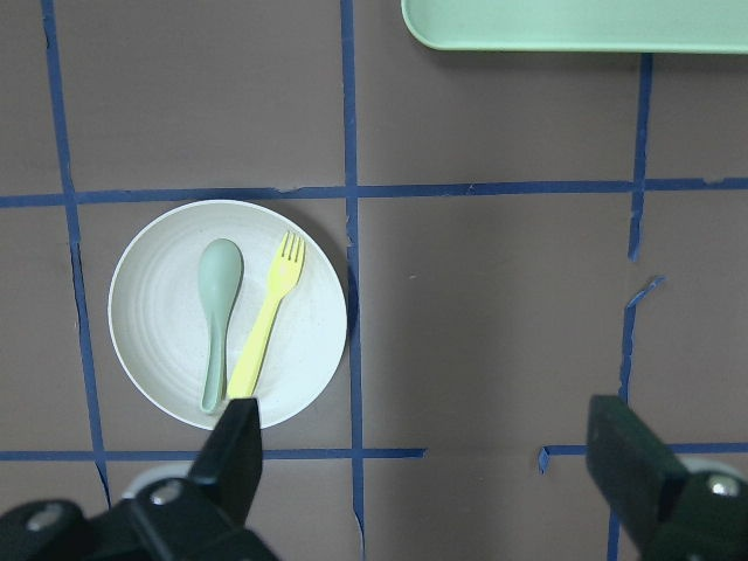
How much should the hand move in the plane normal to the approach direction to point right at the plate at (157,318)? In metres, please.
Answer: Left: 0.214 metres; down: 0.060 metres
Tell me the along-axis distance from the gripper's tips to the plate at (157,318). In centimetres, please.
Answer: 30.3 centimetres
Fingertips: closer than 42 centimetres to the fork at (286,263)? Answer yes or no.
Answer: Yes
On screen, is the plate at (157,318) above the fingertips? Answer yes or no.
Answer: Yes
